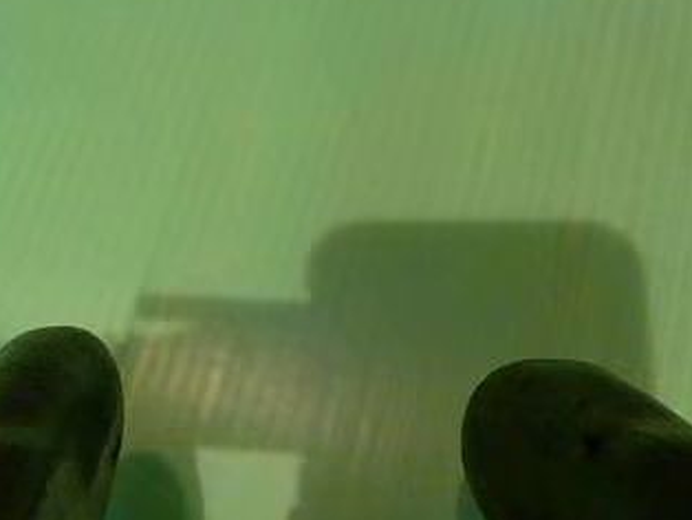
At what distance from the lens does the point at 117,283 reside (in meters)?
0.135

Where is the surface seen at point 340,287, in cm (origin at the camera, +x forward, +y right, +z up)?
(13.3, -0.1, -0.4)

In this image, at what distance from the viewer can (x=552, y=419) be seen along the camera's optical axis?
0.289 ft

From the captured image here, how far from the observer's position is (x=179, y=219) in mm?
139

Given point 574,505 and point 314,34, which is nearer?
point 574,505

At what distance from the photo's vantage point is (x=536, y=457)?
88 mm

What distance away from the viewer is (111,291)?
134mm

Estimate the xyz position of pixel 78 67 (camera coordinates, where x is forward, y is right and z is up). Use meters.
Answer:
(0.153, -0.046, 0.033)

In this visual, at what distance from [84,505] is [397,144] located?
0.082m

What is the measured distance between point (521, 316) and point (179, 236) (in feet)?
0.172

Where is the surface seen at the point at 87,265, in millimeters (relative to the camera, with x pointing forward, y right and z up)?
(137, -41, -1)

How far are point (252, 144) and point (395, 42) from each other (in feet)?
0.095

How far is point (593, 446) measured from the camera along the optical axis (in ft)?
0.265

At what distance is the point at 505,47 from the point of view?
0.149 m

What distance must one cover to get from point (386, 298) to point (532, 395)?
0.041m

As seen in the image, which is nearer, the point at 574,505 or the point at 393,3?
the point at 574,505

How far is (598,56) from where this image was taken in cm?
14.7

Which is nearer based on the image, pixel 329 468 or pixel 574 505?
pixel 574 505

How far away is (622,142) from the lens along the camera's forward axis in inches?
5.51

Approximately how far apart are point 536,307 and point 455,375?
0.015 meters

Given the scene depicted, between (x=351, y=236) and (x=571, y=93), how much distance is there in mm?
41
